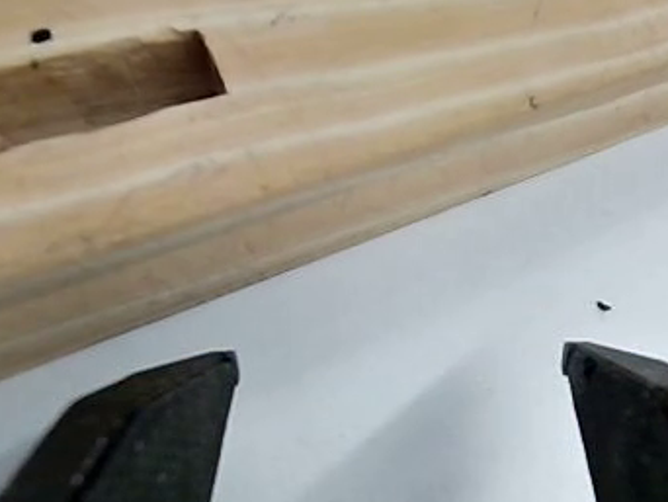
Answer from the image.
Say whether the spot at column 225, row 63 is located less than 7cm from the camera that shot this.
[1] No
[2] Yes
1
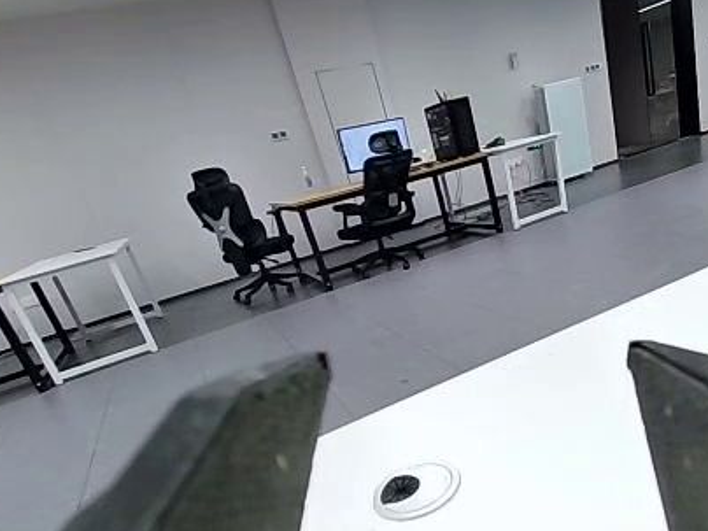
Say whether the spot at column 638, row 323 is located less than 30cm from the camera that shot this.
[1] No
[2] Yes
1
